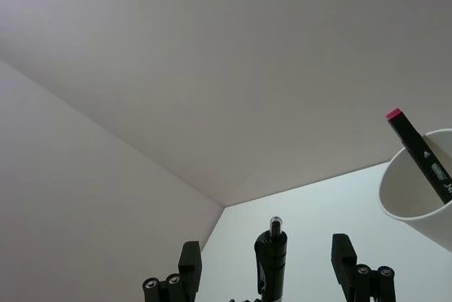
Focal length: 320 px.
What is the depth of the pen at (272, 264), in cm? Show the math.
True size ≈ 1.6 cm
Opposite edges: (256, 264), (285, 264)
Size in pixels = 285 - 256 = 29 px
Depth = focal length × true size / size in pixels = 320 × 1.6 / 29 = 17.7 cm
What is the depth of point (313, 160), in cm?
60.0
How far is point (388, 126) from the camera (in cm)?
45.0
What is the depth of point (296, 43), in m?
0.390
